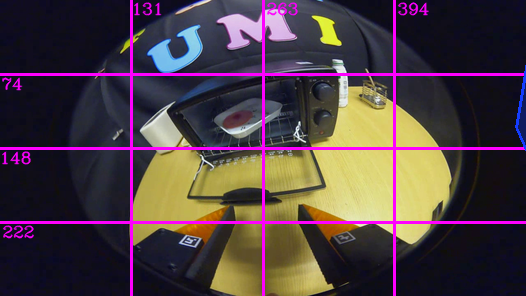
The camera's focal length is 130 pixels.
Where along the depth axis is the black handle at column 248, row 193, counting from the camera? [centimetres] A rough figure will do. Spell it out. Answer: Twenty-one centimetres
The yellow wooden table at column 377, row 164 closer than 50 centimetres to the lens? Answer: Yes
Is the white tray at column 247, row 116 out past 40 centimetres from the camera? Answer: No
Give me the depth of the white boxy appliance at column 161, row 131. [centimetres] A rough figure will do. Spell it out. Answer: Thirty-seven centimetres
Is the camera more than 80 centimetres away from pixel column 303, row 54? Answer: No
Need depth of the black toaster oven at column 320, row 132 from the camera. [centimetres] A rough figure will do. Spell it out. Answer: Twenty-seven centimetres
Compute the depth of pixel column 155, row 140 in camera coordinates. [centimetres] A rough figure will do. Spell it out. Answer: Thirty-eight centimetres
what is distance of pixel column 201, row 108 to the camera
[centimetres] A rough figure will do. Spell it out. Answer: Thirty centimetres
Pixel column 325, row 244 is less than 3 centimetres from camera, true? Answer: No
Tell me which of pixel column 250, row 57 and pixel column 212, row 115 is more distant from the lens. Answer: Pixel column 250, row 57
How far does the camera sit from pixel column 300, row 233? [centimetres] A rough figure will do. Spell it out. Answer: Eighteen centimetres
